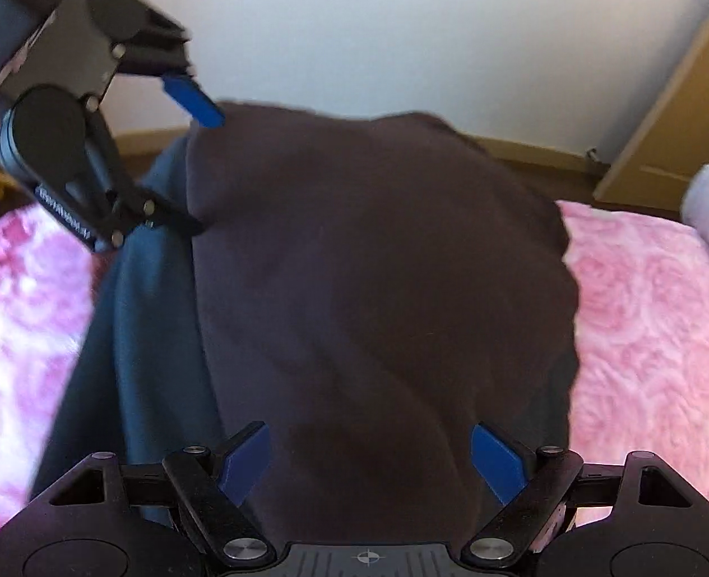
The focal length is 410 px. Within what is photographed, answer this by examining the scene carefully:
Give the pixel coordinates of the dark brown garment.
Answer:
(369, 275)

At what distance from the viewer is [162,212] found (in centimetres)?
19.3

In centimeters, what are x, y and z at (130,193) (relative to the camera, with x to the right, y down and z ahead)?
(-10.1, -4.5, 17.0)

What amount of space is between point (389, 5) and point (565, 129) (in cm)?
70.4

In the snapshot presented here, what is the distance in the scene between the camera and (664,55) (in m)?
0.927

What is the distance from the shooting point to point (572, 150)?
125.5cm

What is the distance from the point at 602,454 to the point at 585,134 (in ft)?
4.283

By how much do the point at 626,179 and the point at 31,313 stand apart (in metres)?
1.465

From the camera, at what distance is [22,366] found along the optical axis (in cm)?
21.2

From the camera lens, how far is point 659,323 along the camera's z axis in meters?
0.307

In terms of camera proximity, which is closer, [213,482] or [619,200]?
[213,482]

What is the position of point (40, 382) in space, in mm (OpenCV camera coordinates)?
(-206, 55, 214)

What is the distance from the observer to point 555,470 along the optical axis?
7.9 centimetres

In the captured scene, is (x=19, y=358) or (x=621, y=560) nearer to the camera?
(x=621, y=560)

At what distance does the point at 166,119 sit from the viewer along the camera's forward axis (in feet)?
3.355

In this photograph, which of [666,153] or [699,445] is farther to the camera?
[666,153]

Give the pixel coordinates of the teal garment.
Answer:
(144, 342)

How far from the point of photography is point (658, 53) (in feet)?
3.024

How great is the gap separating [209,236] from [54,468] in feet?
0.483
